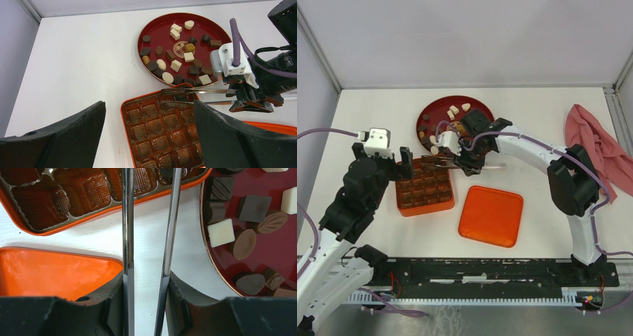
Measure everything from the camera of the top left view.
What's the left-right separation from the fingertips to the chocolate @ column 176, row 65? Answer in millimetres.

Right by 77 mm

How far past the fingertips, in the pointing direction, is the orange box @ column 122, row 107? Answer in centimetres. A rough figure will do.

10 cm

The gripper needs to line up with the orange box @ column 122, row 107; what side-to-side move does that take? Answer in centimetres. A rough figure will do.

Left by 6 cm

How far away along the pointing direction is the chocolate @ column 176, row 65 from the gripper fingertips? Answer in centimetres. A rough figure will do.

24 cm

